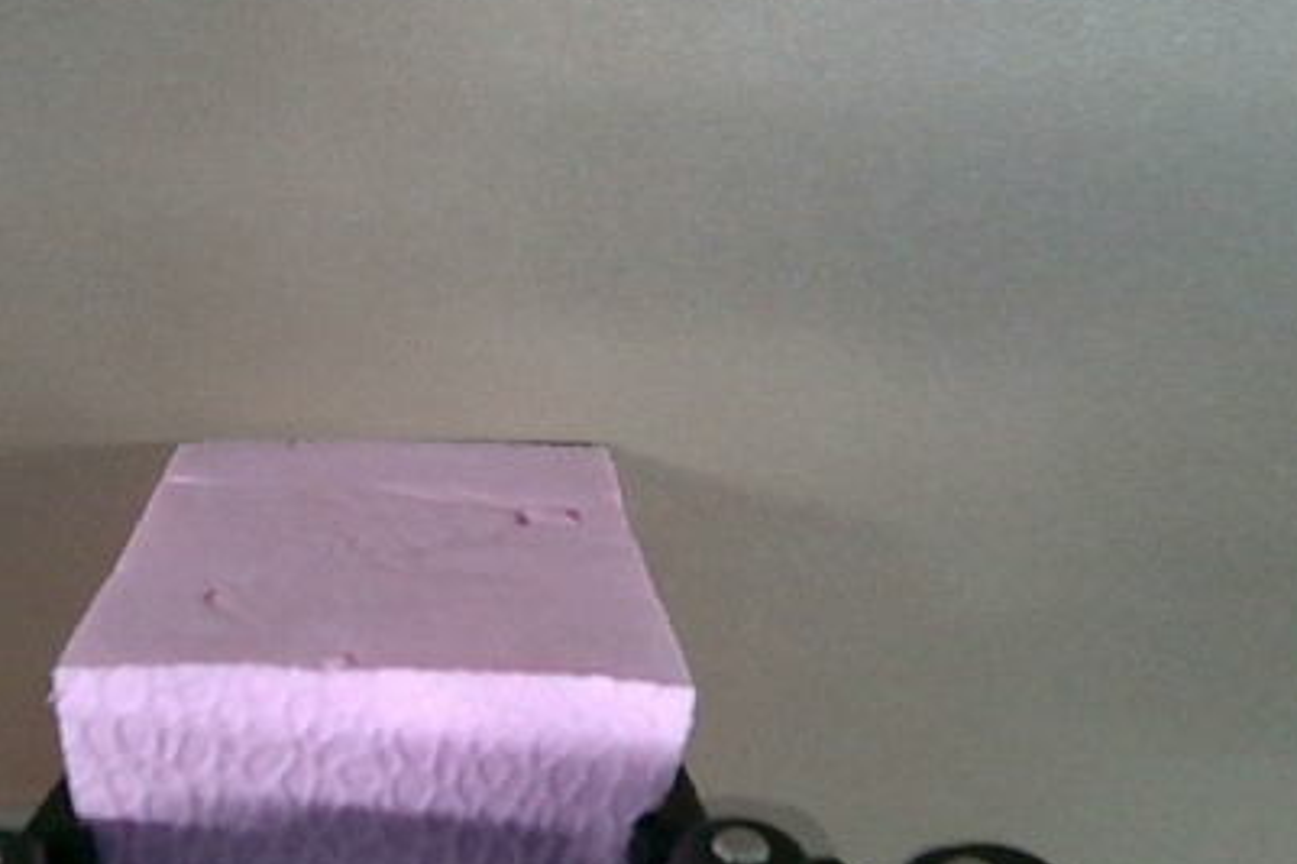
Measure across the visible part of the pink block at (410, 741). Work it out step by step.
True size: about 5.9 cm
Opposite edges: (63, 741), (684, 741)
Apparent size = 684 - 63 = 621 px
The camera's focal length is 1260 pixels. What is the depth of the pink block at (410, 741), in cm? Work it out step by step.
Distance = focal length * true size / apparent size = 1260 * 5.9 / 621 = 12.0 cm
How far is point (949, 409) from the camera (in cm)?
18.1
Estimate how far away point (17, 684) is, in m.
0.184
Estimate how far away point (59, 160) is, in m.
0.163
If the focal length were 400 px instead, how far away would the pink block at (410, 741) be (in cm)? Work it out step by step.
Distance = focal length * true size / apparent size = 400 * 5.9 / 621 = 3.8 cm
